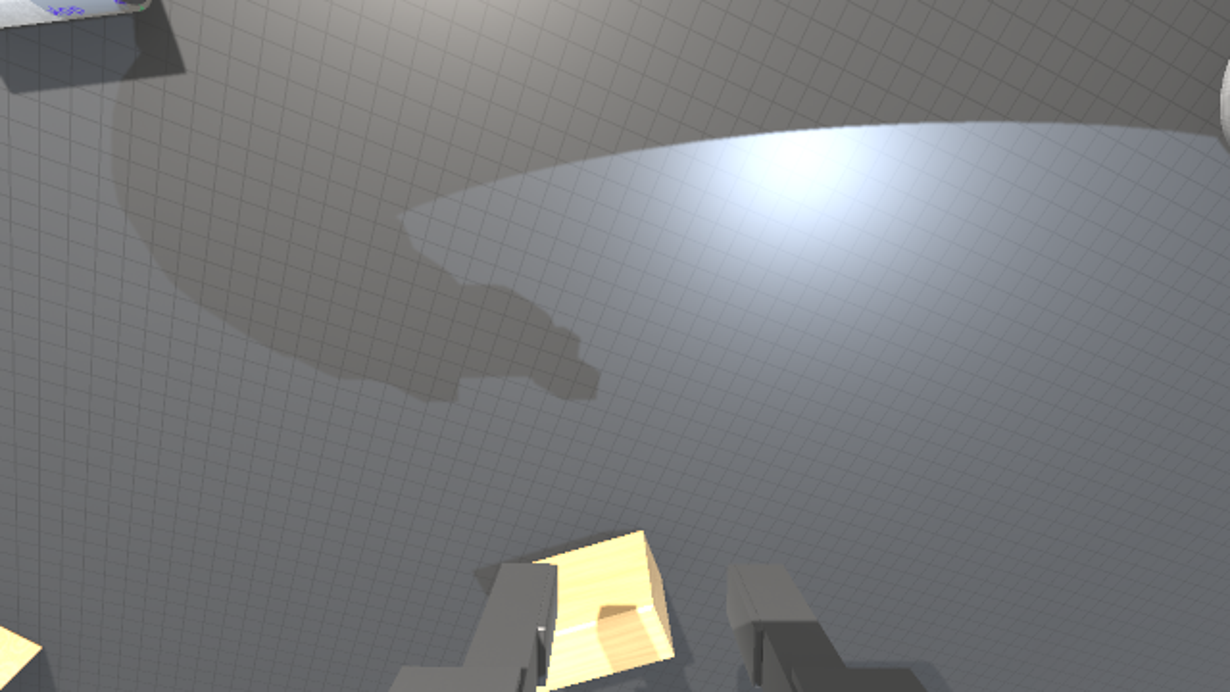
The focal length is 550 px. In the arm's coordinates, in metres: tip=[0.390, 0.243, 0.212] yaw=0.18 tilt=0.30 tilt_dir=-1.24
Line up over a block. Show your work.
Block: at (608, 612)
Going straight down, the gripper lands at: (618, 389)
Gap right in the picture ≈ -0.006 m
Gap up in the picture ≈ -0.092 m
Picture right, in the arm's axes = (cos(yaw), sin(yaw)) = (cos(0.18), sin(0.18)) = (0.984, 0.179)
Picture up, in the arm's axes = (-sin(yaw), cos(yaw)) = (-0.179, 0.984)
Move = gap right × picture right + gap up × picture up = -0.006 × (0.984, 0.179) + (-0.092) × (-0.179, 0.984) = (0.011, -0.092) m
New position = tip + move = (0.390, 0.243) + (0.011, -0.092) = (0.401, 0.151) m
Length of the move = √(0.011² + (-0.092)²) = 0.093 m
Lined up already (within 0.02 m)? 0.093 ≥ 0.02, so no
